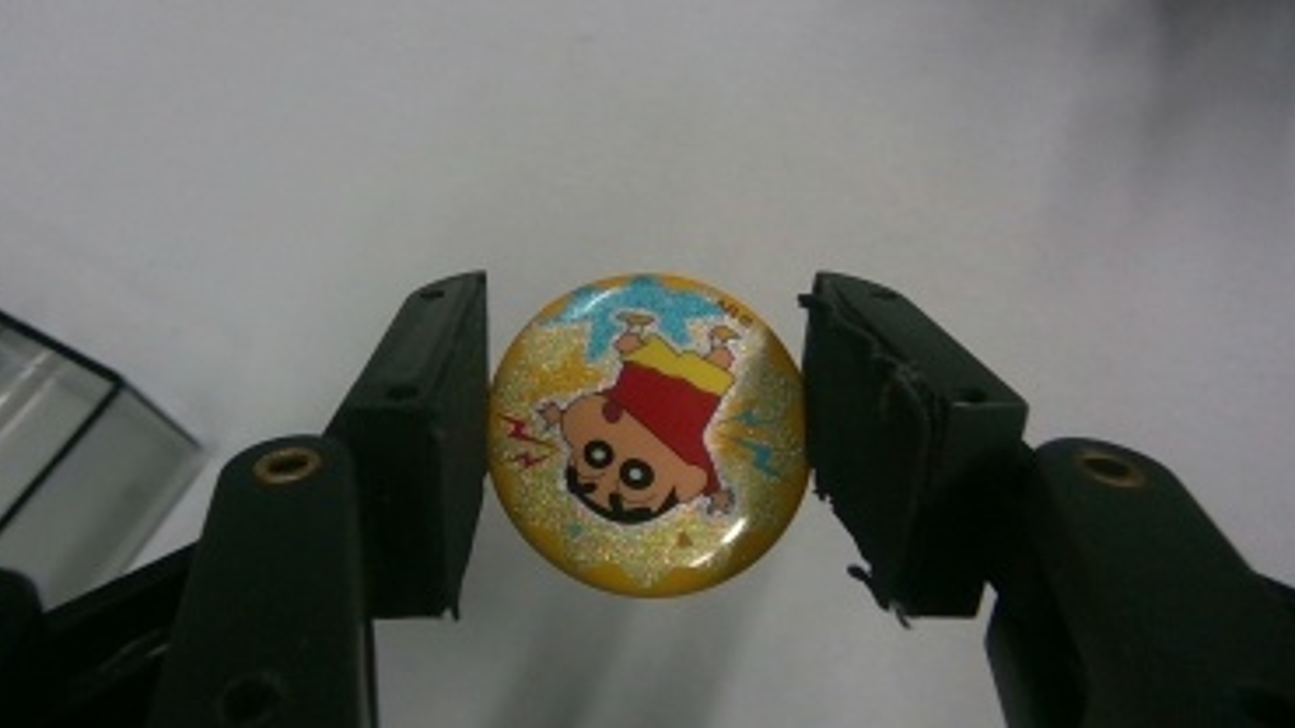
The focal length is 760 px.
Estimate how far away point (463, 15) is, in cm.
23.5
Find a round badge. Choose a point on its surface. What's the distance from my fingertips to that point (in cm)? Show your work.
Where the fingertips would meet: at (642, 358), depth ≈ 11.4 cm
Round badge: at (645, 393), depth ≈ 9.0 cm
Ahead = object depth − fingertip depth = 9.0 − 11.4 = -2.4 cm
Right of the fingertips ≈ -0.2 cm
Down from the fingertips ≈ 0.3 cm
Distance = √(ahead² + right² + down²) = √((-2.4)² + (-0.2)² + 0.3²) = 2.4 cm
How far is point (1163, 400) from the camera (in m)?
0.17
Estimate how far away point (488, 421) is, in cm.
9.1
